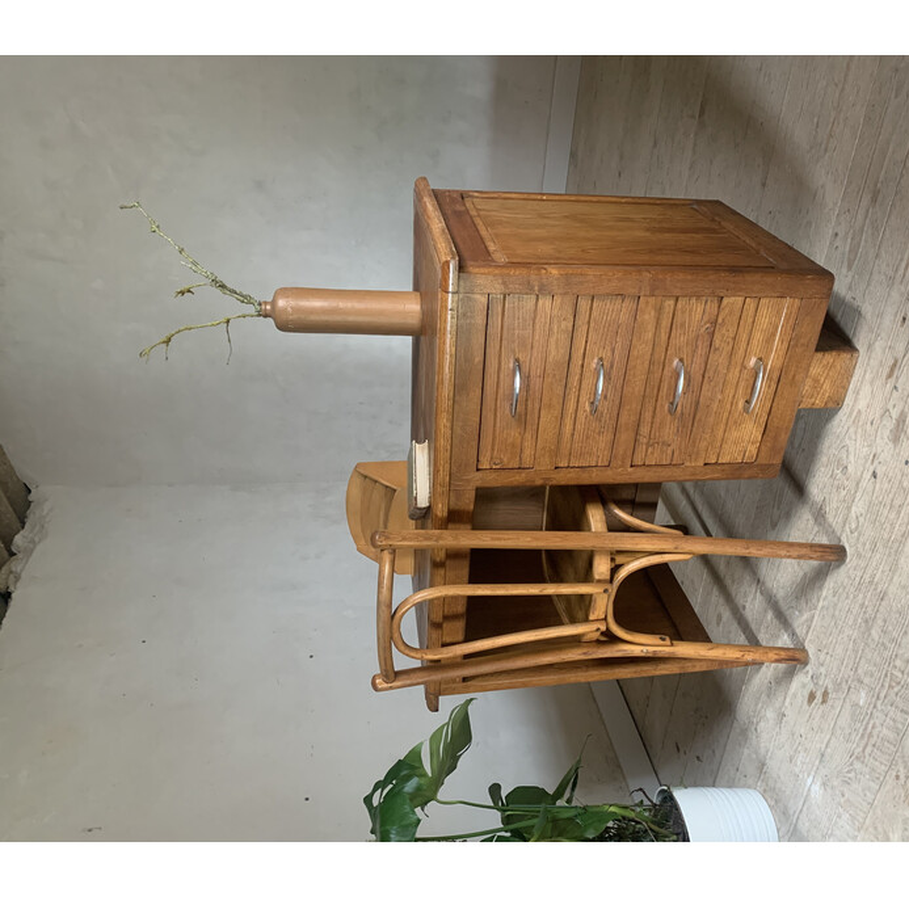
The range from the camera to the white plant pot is 2.13 metres.
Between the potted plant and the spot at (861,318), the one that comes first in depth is the spot at (861,318).
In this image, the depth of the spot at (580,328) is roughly 1.71 metres.
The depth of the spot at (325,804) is 3.03 metres.
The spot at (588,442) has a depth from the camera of 1.81 metres.
